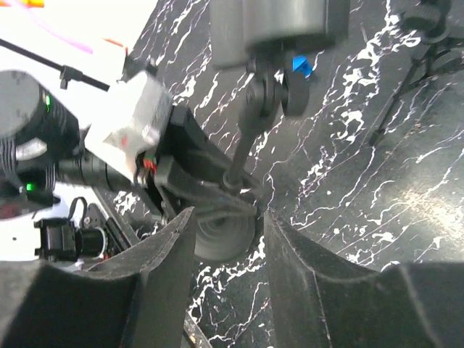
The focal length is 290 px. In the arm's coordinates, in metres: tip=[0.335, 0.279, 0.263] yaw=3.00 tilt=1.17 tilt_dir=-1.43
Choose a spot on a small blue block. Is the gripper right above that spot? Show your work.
Small blue block: pixel (301, 65)
Going straight down, the gripper lands at: (341, 230)
Gap right in the picture ≈ -0.025 m
Gap up in the picture ≈ 0.220 m
Picture right, in the arm's axes = (cos(yaw), sin(yaw)) = (cos(3.00), sin(3.00)) = (-0.990, 0.141)
Picture up, in the arm's axes = (-sin(yaw), cos(yaw)) = (-0.141, -0.990)
Move = gap right × picture right + gap up × picture up = -0.025 × (-0.990, 0.141) + 0.220 × (-0.141, -0.990) = (-0.006, -0.221) m
Goal = tip + move = (0.335, 0.279) + (-0.006, -0.221) = (0.329, 0.058) m
Length of the move = √((-0.006)² + (-0.221)²) = 0.221 m
Lined up (within 0.02 m)? 0.221 ≥ 0.02, so no
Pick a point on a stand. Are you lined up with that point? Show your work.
Stand: pixel (433, 56)
Going straight down, the gripper lands at: (341, 230)
Gap right in the picture ≈ 0.112 m
Gap up in the picture ≈ 0.144 m
Picture right, in the arm's axes = (cos(yaw), sin(yaw)) = (cos(3.00), sin(3.00)) = (-0.990, 0.141)
Picture up, in the arm's axes = (-sin(yaw), cos(yaw)) = (-0.141, -0.990)
Move = gap right × picture right + gap up × picture up = 0.112 × (-0.990, 0.141) + 0.144 × (-0.141, -0.990) = (-0.131, -0.127) m
Goal = tip + move = (0.335, 0.279) + (-0.131, -0.127) = (0.204, 0.152) m
Length of the move = √((-0.131)² + (-0.127)²) = 0.182 m
Lined up (within 0.02 m)? 0.182 ≥ 0.02, so no
